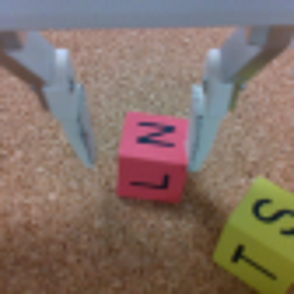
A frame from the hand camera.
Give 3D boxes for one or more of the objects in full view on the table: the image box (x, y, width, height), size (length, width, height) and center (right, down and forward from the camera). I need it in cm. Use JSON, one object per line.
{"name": "red letter cube", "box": [119, 112, 70, 91], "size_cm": [3.4, 3.1, 3.7], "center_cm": [0.4, 0.7, 19.8]}

